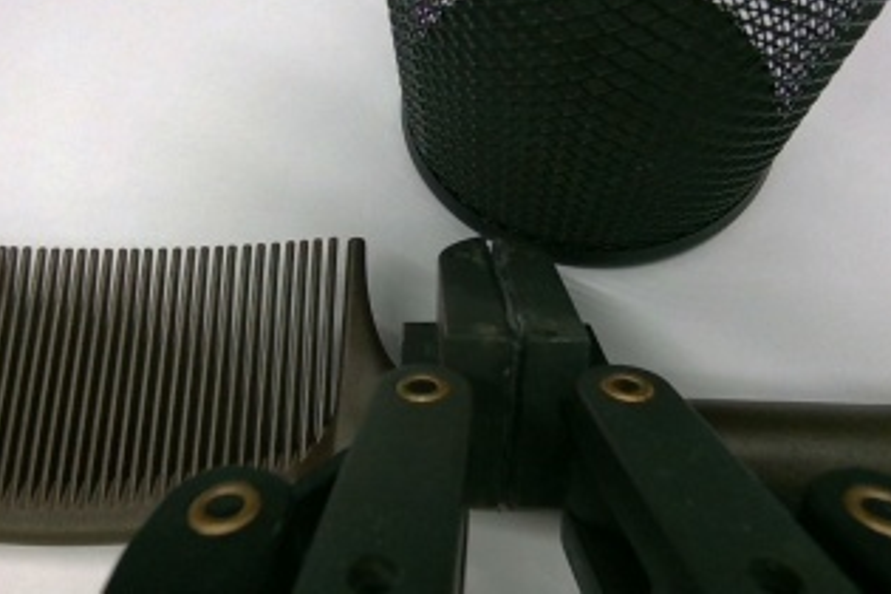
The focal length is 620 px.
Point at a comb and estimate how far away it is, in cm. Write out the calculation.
Position in the image: (66, 374)
Edges: (113, 539), (114, 250)
Span in the image = sqrt((114 - 113)**2 + (539 - 250)**2) = 289 px
Actual span ~ 4.8 cm
Distance from the camera = focal length * actual span / span in the image = 620 * 4.8 / 289 = 10.3 cm
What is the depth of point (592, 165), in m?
0.099
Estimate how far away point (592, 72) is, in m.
0.082
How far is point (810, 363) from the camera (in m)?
0.113
